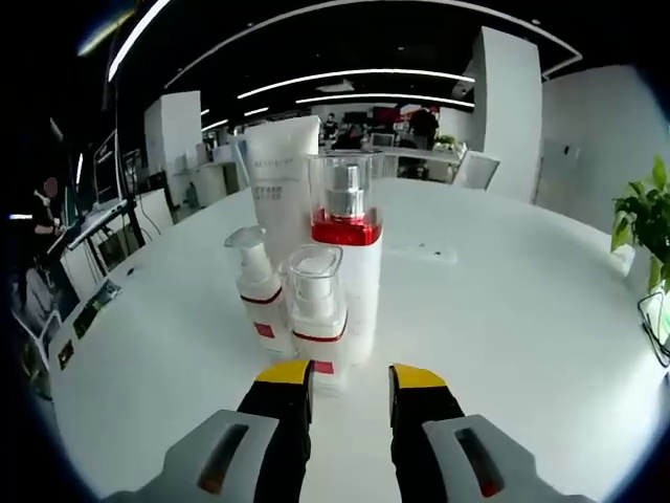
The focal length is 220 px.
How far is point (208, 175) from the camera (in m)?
2.82
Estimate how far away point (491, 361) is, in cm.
16.6
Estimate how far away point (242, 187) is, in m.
2.67
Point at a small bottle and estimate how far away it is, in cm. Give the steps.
Location: (317, 306)
Endpoints: (290, 319), (347, 318)
Apparent size = √((347 - 290)² + (319 - 318)²) = 57 px
Physical size ≈ 2.9 cm
Distance from the camera = focal length · physical size / apparent size = 220 · 2.9 / 57 = 11.2 cm
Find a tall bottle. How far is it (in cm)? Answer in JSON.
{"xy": [345, 209], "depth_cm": 11.3}
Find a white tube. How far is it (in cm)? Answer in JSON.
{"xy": [280, 146], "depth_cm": 11.3}
